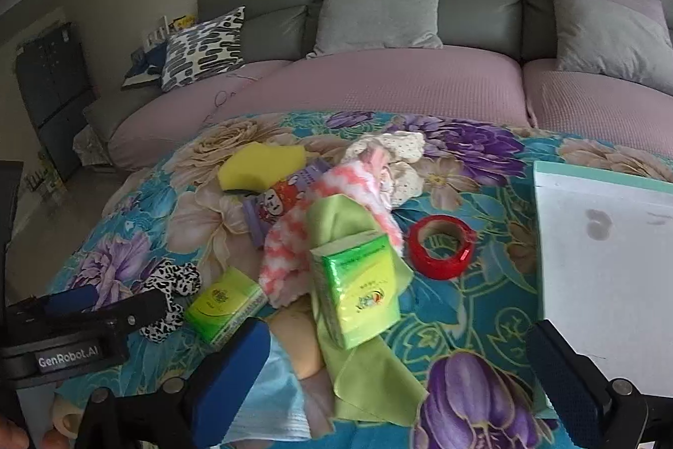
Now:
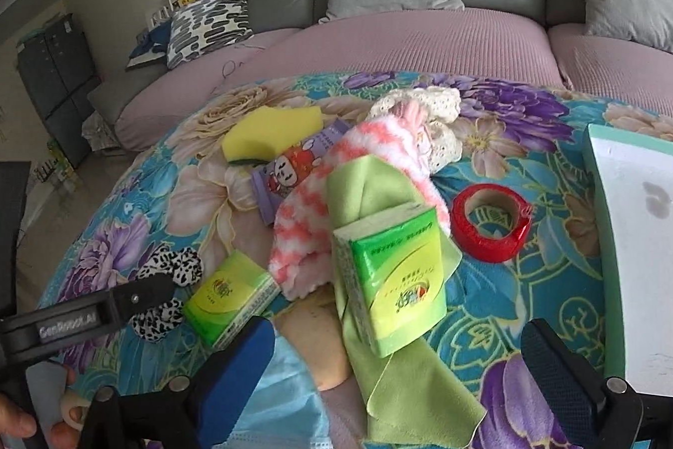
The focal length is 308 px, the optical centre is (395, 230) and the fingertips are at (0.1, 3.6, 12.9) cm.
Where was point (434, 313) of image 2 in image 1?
[389, 316]
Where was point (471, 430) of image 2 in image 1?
[416, 411]
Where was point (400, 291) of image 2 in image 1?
[359, 296]
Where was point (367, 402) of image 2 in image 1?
[335, 385]
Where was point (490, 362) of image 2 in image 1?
[435, 358]
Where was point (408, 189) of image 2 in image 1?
[368, 220]
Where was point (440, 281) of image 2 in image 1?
[392, 291]
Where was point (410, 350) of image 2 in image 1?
[370, 345]
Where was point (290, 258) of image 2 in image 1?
[276, 273]
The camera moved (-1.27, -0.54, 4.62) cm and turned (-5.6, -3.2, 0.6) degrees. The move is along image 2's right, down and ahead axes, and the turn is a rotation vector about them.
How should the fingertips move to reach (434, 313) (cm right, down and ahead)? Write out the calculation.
In image 1: (389, 316)
Lens distortion: small
Without the rotation = (389, 316) rotated by (5.6, 3.2, -0.6) degrees = (407, 284)
Shift in y = 284 - 313 = -29 px
Pixels from centre = 284 - 230 = 54 px
Depth = (focal length * move down - pixels from centre * move ahead) / shift = (308 * (-0.54) - 54 * 4.62) / (-29) = (-166.32 - 249.48) / (-29) = -415.8 / (-29) = 14.3 cm
Right of the camera ~ 1.9 cm
Down from the camera ~ 4.0 cm
From the fingertips = (right, down, depth) - fingertips = (1.9, 4.0, 14.3) - (0.1, 3.6, 12.9) = (1.8, 0.4, 1.4) cm
Between the fingers? maybe
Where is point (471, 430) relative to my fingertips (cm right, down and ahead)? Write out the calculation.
In image 1: (416, 411)
Lens distortion: too large to triangulate
Depth ~ 11.8 cm
Right of the camera ~ 3.5 cm
Down from the camera ~ 9.3 cm
From the fingertips = (right, down, depth) - fingertips = (3.5, 9.3, 11.8) - (0.1, 3.6, 12.9) = (3.4, 5.7, -1.1) cm
Between the fingers? no
